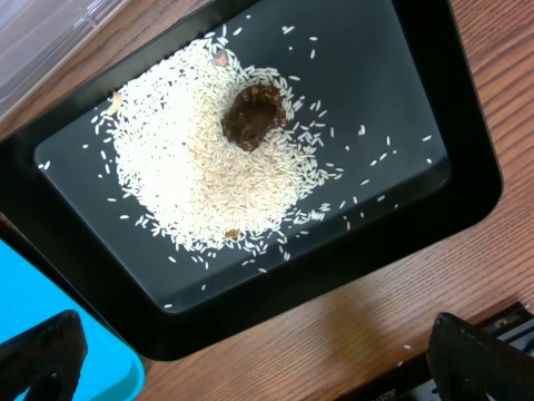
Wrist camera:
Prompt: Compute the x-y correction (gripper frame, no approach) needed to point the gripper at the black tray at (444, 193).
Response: Right: 5.3 in; down: 1.2 in.

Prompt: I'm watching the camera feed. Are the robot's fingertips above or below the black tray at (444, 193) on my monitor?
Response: Below.

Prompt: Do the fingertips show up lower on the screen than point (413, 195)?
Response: Yes.

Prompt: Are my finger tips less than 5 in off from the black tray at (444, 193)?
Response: No.

